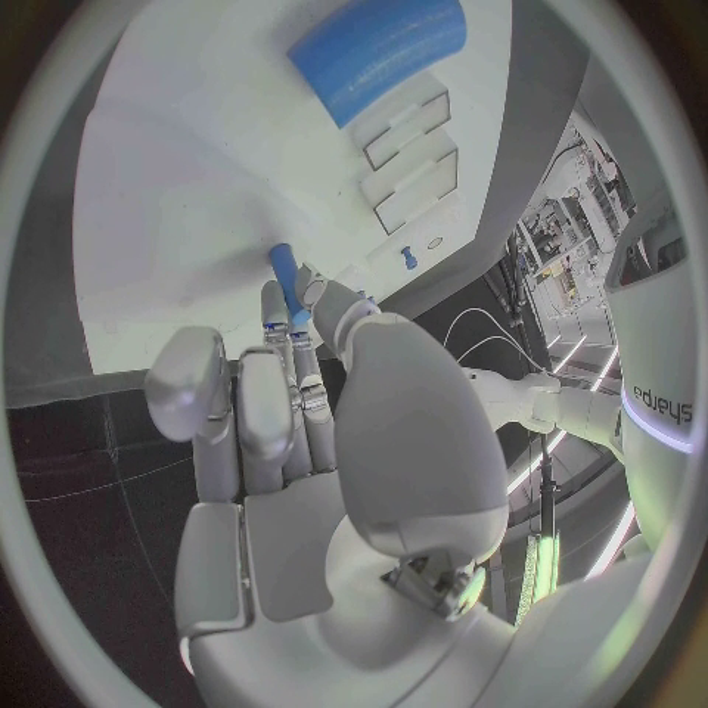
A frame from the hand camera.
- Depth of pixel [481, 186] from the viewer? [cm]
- The depth is 15.8 centimetres.
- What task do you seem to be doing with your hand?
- You seem to be gripping a blue cylinder with your fingertips to pick it up or move it at the white table.
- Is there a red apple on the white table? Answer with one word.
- No
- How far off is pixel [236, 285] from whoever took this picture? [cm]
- It's 14.8 centimetres away.
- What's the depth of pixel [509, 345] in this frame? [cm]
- It's about 62.2 centimetres away.
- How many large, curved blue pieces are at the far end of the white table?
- There is one large, curved blue piece.
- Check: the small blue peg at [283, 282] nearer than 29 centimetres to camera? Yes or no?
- Yes.
